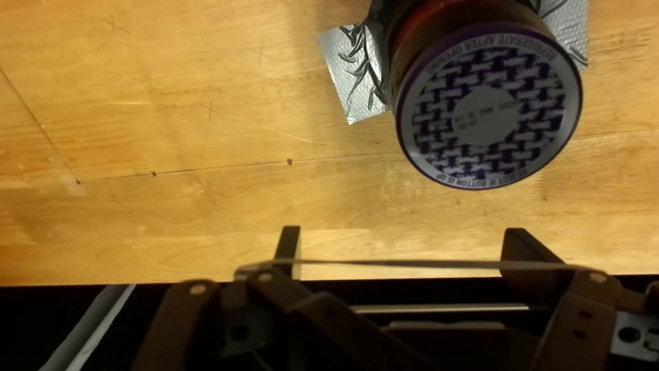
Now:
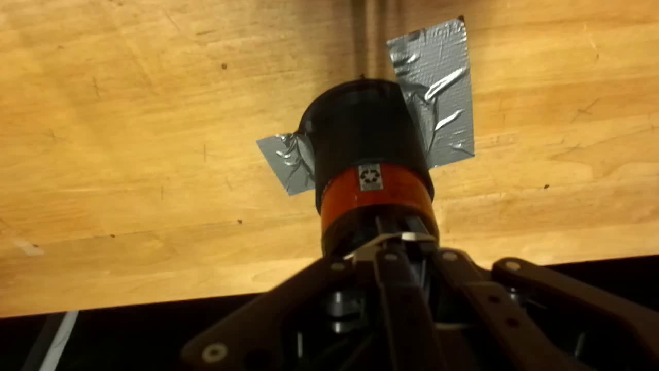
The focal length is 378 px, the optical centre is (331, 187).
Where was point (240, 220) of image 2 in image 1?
[289, 160]
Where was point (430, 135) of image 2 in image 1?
hidden
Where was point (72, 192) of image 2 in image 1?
[122, 106]
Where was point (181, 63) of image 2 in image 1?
out of view
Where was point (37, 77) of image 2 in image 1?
out of view
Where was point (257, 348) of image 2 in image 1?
on the gripper
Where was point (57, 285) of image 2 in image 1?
[92, 243]
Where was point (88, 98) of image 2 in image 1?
out of view
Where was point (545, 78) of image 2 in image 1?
out of view
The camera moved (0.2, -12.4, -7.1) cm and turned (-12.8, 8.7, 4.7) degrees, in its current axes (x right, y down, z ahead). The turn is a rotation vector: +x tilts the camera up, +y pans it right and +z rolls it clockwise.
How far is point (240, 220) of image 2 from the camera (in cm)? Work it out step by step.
Same point in image 1: (289, 160)
Lens distortion: small
Without the rotation = (289, 160) rotated by (12.8, -8.7, -4.7) degrees = (220, 76)
Shift in y = 76 − 220 = -144 px
Pixels from centre = 76 − 187 = -111 px
Depth = (focal length × move down − pixels from centre × move ahead) ÷ shift = (378 × (-12.4) − (-111) × (-7.1)) ÷ (-144) = (-4687.2 − 788.1) ÷ (-144) = -5475.3 ÷ (-144) = 38.0 cm
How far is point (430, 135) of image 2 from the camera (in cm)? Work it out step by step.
Same point in image 1: hidden, so can't triangulate
Estimated depth ≈ 30.0 cm
